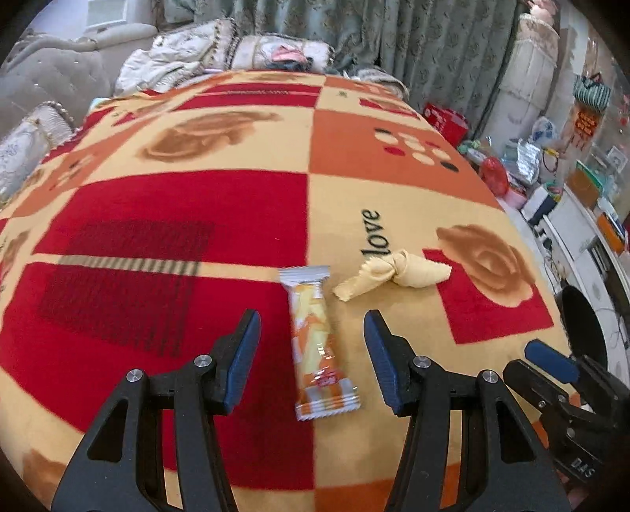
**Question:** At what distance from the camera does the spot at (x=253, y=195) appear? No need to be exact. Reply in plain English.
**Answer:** Depth: 0.21 m.

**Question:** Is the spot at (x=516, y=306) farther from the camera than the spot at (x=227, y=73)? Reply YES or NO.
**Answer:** NO

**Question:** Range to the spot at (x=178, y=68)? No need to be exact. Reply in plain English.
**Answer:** Close to 0.97 m.

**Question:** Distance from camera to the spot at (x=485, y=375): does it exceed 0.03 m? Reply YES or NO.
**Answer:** YES

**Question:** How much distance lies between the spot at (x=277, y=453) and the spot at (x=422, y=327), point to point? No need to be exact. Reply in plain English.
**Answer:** Just about 0.12 m.

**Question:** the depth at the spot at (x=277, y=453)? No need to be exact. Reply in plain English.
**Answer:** Around 0.09 m.

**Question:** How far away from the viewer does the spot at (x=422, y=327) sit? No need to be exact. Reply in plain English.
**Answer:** Maybe 0.15 m.

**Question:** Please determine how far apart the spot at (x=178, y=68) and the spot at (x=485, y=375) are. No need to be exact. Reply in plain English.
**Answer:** 1.73 m

